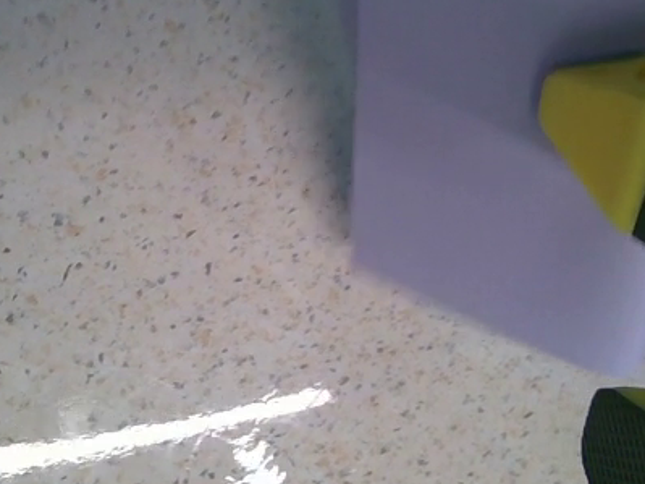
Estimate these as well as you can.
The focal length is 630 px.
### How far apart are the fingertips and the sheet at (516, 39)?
11.5 cm

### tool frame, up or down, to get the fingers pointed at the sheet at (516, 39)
up

